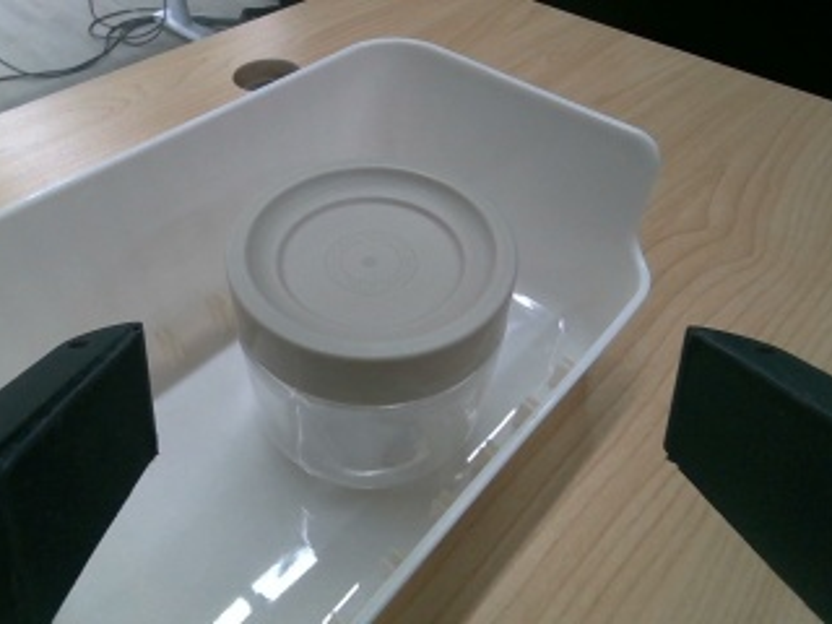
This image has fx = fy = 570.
**Question:** Please report the distance between the lens and the white tray at (240, 542). In metres, please. Format: JSON
**Answer:** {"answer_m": 0.192}

**Question:** Is the round embossed lid at (375, 258) more than 0.098 m in width? Format: JSON
**Answer:** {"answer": false}

**Question:** What's the depth to the round embossed lid at (375, 258) (metres)? Format: JSON
**Answer:** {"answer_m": 0.159}

